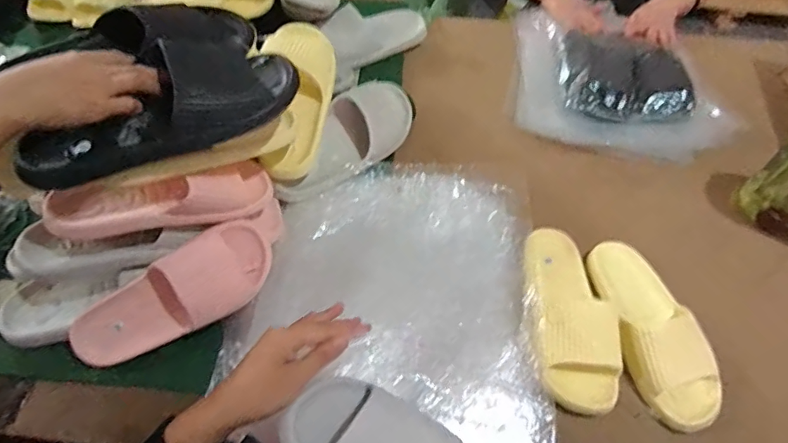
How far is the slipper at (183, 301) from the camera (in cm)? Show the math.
Opposite edges: (82, 361), (272, 242)
Physical size parallel to the image plane ≈ 27.0 cm
Size in pixels = √((272 - 82)² + (361 - 242)²) = 224 px
Focal length ≈ 480 px
Distance = focal length × physical size / size in pixels = 480 × 27.0 / 224 = 57.9 cm
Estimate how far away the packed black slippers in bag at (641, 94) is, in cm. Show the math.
Opposite edges: (517, 91), (740, 127)
Physical size parallel to the image plane ≈ 41.5 cm
Size in pixels = √((740 - 517)² + (127 - 91)²) = 226 px
Distance = focal length × physical size / size in pixels = 480 × 41.5 / 226 = 88.1 cm
